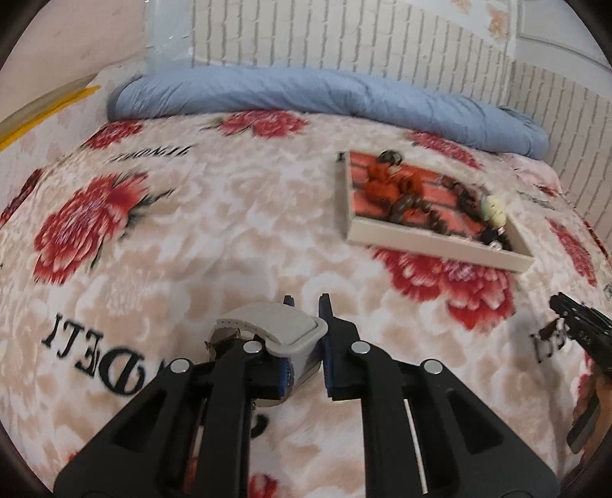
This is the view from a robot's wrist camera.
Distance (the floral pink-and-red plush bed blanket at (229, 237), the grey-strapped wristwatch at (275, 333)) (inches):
7.8
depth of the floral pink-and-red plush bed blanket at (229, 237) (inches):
10.2
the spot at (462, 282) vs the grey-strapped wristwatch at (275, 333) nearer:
grey-strapped wristwatch at (275, 333)
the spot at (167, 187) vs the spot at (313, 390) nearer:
spot at (313, 390)
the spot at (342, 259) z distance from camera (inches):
10.0
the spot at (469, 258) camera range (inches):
10.3
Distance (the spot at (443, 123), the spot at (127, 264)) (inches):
38.2
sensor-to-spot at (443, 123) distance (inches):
26.8
